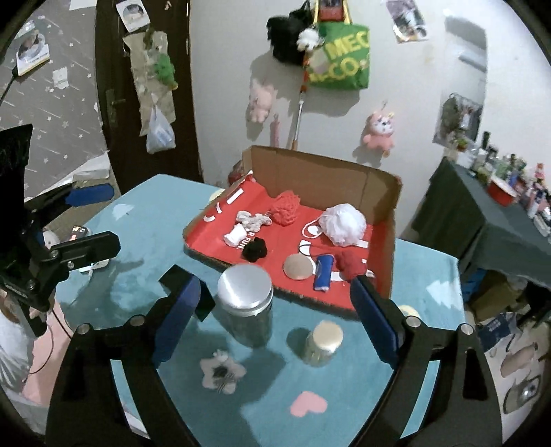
[request] What's the distance between the small white plush at pixel (253, 221) and the black scrunchie at pixel (254, 250)?
[reply] 94 mm.
[request] Estimate how far the red pouf at pixel (285, 208) lies from the metal lid at pixel (246, 303) in the physical scene.
[reply] 281 mm.
[request] What's the 3D distance the small jar at pixel (324, 342) to the blue roll at pixel (324, 273)?
[reply] 154 mm.
[request] Seen from the camera, which is farther off, the red pouf at pixel (285, 208) or the black scrunchie at pixel (254, 250)?
[reply] The red pouf.
[request] Looking at this photo, what's the depth of the small white plush at pixel (253, 221)?
[reply] 446 mm.
[request] What distance separates the tan round sponge at pixel (299, 267) from the camera?
[reply] 362 mm.
